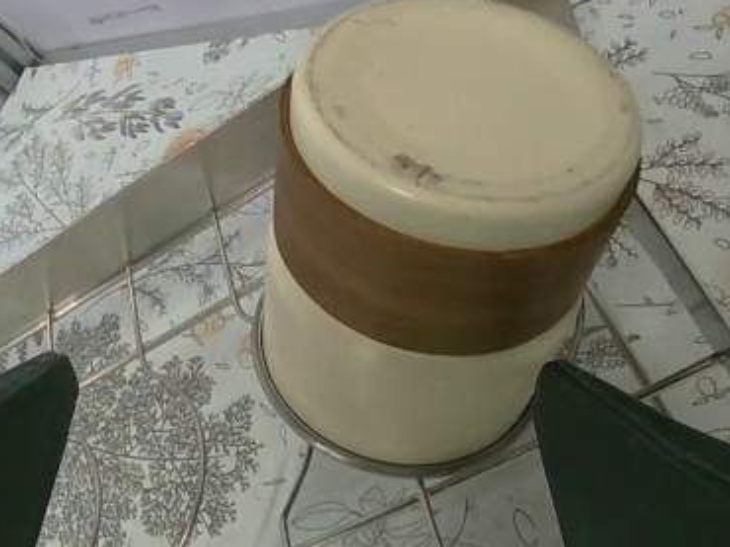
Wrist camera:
Prompt: Please report the distance between the lens and the dish rack near (178, 208). (Unit: centimeters) No need to be exact. Write numbers in words.
Response: Twenty-six centimetres

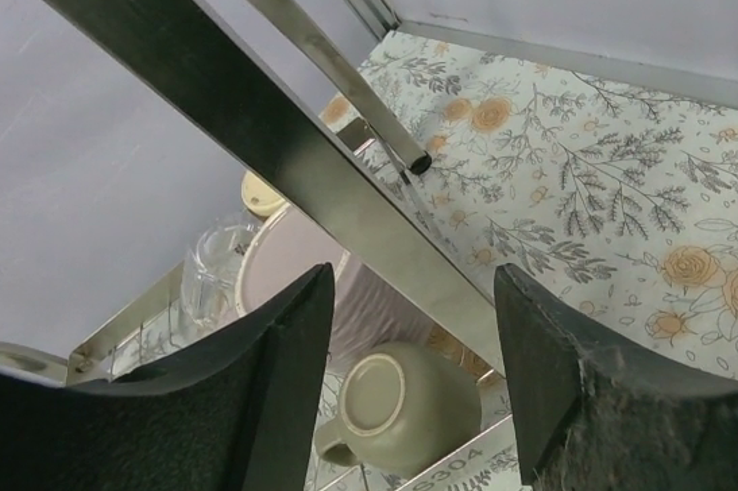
Prompt: Please report the distance between the lens and the cup near (408, 405). (Unit: centimeters) No need to be exact. Write numbers in words.
Response: Twenty-five centimetres

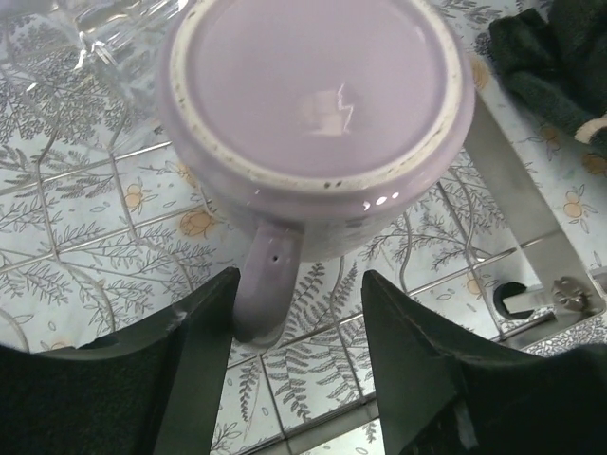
Prompt: Please report the distance between the lens and the cloth near (551, 62). (Unit: centimeters) No need to be exact. Write numbers in words.
Response: Twenty-five centimetres

